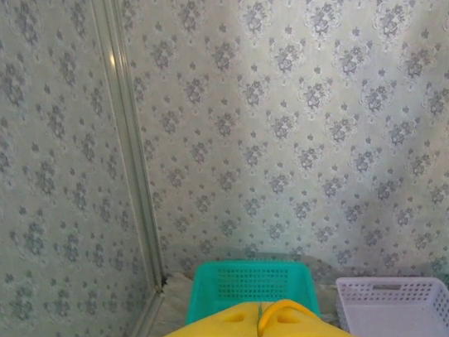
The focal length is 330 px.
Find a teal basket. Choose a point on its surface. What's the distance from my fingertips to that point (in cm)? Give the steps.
Where the fingertips would meet: at (259, 321), depth ≈ 9.3 cm
Teal basket: at (224, 283), depth ≈ 78.3 cm
Forward = object depth - fingertip depth = 78.3 - 9.3 = 69.0 cm
Right of the fingertips ≈ -7.6 cm
Down from the fingertips ≈ 16.8 cm
Distance = √(forward² + right² + down²) = √(69.0² + (-7.6)² + 16.8²) = 71.4 cm
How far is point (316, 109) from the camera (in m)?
0.63
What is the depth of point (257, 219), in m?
0.78
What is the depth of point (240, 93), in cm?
62.7
